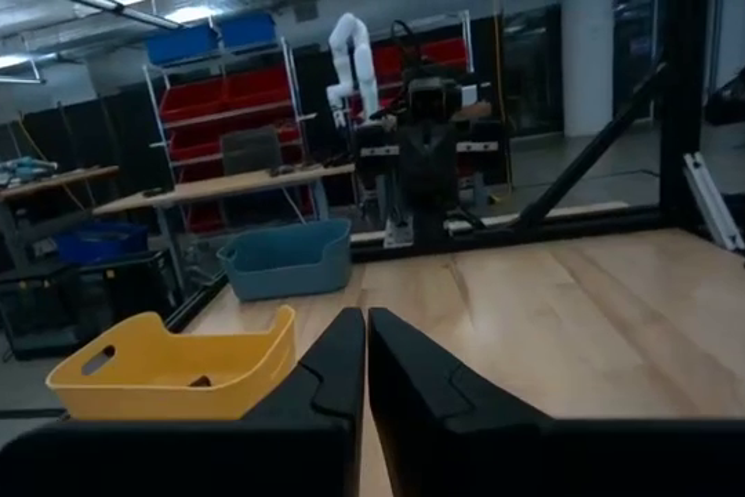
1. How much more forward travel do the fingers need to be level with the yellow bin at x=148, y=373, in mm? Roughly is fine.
311 millimeters
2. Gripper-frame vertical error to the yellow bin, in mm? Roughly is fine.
232 millimeters down
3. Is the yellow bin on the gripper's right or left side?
Left
